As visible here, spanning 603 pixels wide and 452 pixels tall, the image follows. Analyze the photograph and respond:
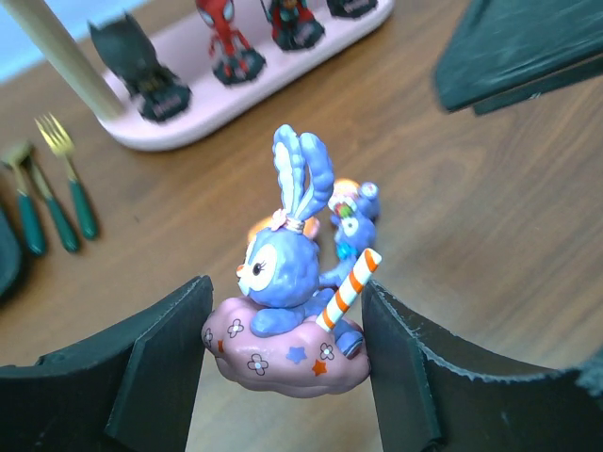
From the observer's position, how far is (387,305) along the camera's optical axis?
4.46 inches

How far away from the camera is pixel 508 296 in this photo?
277 millimetres

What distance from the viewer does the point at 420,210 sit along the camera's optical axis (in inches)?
12.67

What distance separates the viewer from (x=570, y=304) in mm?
268

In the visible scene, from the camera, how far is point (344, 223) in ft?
0.963

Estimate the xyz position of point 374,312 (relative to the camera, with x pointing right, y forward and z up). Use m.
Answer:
(0.022, 0.123, -0.028)

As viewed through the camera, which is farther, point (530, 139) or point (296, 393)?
point (530, 139)

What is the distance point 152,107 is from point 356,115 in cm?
21.6

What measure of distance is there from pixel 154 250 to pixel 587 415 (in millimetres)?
352

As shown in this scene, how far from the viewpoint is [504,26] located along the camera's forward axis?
9.4 cm

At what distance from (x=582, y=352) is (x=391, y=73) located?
31.7cm

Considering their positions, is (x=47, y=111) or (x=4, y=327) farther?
(x=47, y=111)

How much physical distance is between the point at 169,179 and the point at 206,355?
0.189 m

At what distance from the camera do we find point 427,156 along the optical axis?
0.348 m

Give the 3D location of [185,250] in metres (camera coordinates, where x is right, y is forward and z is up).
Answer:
(-0.113, 0.339, -0.019)

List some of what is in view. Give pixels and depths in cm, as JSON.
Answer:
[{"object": "purple-blue bunny", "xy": [284, 273], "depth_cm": 11.1}]

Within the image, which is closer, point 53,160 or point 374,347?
point 374,347

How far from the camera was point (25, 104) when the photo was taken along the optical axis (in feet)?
1.583
